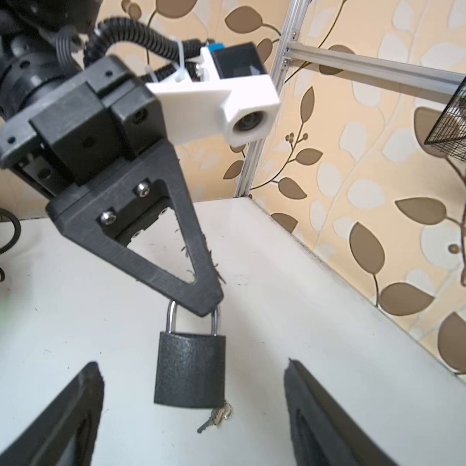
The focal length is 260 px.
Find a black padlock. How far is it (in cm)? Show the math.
Pixel: (190, 371)
Edge pixels: (158, 352), (225, 358)
Span in the image = sqrt((225 - 158)^2 + (358 - 352)^2) = 67 px
Actual span ≈ 3.1 cm
Depth = focal length * actual span / span in the image = 260 * 3.1 / 67 = 12.0 cm
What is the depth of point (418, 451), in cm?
36.4
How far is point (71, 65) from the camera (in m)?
0.14
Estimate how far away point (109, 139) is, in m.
0.12
